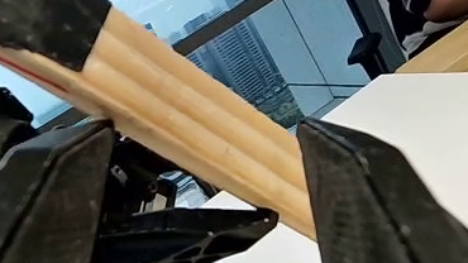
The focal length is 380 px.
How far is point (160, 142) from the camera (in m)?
0.12
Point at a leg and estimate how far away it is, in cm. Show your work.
Pixel: (132, 82)
Edge pixels: (138, 141), (185, 60)
Size in the image = sqrt((185 - 138)^2 + (141 - 60)^2) = 94 px
Real size ≈ 2.9 cm
Depth = focal length * real size / size in the image = 380 * 2.9 / 94 = 11.7 cm
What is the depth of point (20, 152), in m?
0.07
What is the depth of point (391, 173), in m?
0.07
